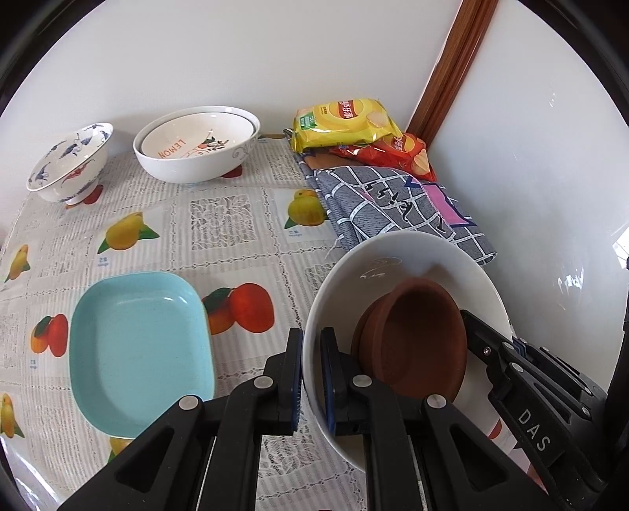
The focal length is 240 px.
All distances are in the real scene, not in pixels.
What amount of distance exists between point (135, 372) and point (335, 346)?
0.19 meters

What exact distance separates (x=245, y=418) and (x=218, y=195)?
0.30 meters

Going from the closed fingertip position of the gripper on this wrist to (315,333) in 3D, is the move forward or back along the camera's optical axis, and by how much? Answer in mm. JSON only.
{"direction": "back", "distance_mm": 33}

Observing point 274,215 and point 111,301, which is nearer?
point 111,301

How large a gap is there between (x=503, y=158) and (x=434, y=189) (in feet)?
0.72

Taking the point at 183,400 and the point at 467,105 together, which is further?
the point at 467,105

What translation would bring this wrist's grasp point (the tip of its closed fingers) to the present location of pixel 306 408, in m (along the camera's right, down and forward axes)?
(-0.003, 0.087, 0.064)

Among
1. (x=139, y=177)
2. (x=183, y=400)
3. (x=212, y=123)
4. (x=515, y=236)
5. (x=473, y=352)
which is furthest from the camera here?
(x=515, y=236)

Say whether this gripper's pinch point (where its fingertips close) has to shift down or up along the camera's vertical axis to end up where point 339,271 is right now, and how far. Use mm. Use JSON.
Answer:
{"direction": "up", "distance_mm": 36}

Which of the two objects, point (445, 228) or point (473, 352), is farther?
point (445, 228)

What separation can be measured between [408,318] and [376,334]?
0.146 ft

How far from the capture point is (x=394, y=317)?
125 mm

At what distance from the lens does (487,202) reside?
42.4 cm

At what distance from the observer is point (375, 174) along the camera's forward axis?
32.9 centimetres

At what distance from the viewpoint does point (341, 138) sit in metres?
0.35

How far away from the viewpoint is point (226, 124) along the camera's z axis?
1.123ft

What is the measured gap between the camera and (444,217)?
345mm

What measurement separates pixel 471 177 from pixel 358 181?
1.152ft

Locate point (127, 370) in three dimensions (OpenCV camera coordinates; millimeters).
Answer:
(-166, 88, 161)

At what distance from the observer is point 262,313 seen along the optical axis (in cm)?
23.3

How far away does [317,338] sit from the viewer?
0.326ft

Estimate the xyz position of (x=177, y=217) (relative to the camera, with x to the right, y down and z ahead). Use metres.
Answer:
(-0.166, -0.070, 0.265)

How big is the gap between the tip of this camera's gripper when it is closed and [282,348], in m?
0.10

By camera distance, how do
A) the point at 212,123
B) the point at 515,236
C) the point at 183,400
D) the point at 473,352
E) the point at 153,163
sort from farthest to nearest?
the point at 515,236 > the point at 212,123 > the point at 153,163 > the point at 473,352 > the point at 183,400

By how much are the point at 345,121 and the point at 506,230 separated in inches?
15.98

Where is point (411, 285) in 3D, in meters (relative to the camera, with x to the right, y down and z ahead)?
(0.047, 0.005, 0.107)

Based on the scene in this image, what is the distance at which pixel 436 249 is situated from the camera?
0.12 m
